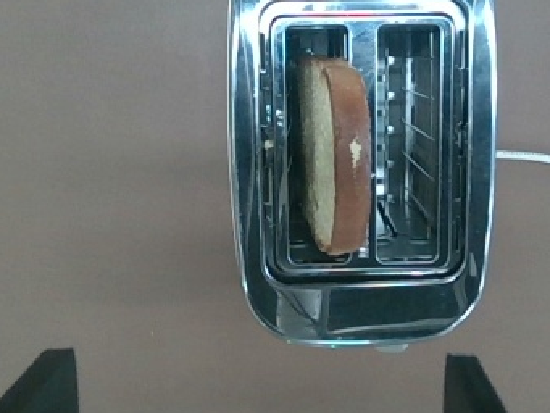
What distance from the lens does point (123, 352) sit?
0.59 m

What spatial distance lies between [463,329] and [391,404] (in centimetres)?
9.8

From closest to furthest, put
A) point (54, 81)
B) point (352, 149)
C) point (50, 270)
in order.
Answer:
1. point (352, 149)
2. point (54, 81)
3. point (50, 270)

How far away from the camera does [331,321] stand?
0.38 metres

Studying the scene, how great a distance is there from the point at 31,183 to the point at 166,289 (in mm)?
151

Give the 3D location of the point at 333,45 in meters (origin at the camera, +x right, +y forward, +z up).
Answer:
(0.034, 0.357, 0.094)

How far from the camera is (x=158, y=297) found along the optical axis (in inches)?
22.78

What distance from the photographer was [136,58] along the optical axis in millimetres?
527

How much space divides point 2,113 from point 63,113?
53 mm

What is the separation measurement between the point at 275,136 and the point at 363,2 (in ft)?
0.30

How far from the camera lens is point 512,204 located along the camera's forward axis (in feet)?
1.79

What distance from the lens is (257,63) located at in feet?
1.13

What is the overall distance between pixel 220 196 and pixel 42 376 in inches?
16.36

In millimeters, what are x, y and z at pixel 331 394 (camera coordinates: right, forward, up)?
(53, 596, -173)

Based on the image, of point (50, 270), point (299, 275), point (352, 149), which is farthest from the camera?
point (50, 270)

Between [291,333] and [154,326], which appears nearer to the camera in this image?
[291,333]

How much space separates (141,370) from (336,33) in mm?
384

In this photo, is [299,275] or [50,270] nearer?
[299,275]

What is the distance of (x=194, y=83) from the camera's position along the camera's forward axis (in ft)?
1.74

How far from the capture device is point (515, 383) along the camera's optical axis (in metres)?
0.59

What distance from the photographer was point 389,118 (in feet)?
1.47

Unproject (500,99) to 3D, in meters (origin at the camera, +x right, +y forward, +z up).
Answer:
(0.196, 0.526, 0.093)
